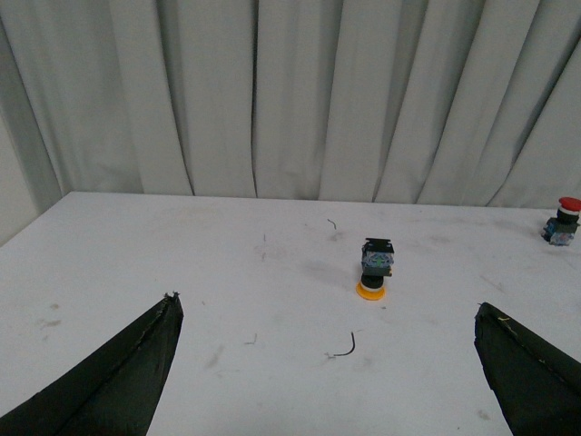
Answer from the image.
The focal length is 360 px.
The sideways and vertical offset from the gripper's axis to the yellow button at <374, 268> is 9.7 centimetres to the right and 20.6 centimetres down.
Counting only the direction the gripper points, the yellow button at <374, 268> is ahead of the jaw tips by 28.7 centimetres.
